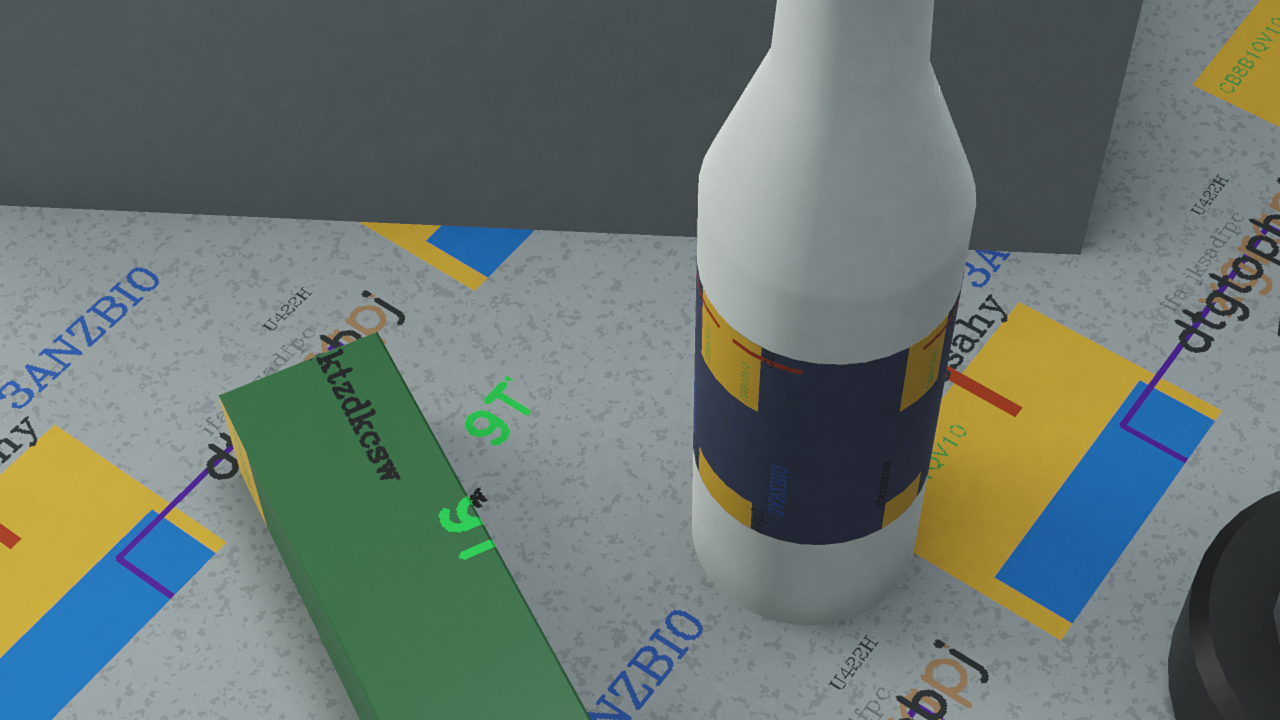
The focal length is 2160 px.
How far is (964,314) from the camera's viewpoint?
620 mm

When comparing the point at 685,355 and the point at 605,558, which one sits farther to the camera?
the point at 685,355

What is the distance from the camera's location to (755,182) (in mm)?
444

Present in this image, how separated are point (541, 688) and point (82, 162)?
22.8 centimetres

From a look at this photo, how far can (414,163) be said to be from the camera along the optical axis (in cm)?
61.9

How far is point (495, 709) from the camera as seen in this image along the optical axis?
50.5 cm

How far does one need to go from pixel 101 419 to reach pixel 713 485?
182 mm

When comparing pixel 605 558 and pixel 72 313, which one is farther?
pixel 72 313

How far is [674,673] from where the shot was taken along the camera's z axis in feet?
1.814

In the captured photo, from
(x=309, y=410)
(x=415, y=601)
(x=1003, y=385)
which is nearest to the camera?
(x=415, y=601)

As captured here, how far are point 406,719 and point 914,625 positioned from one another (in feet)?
0.455

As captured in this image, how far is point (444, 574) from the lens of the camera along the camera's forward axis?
1.728 feet

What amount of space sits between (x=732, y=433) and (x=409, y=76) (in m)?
0.153

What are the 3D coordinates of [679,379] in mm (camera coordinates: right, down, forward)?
(11, 5, 607)

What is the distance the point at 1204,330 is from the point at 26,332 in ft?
1.105

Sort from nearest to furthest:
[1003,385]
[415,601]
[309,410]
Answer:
[415,601], [309,410], [1003,385]

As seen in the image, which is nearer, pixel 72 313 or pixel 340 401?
pixel 340 401

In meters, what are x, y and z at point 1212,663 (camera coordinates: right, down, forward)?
(0.136, 0.072, 0.515)

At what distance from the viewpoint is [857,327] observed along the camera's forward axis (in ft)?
1.501

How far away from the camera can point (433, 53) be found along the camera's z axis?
58.2 cm

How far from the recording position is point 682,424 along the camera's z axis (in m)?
0.598

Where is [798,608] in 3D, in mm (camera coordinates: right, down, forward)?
(41, 64, 554)
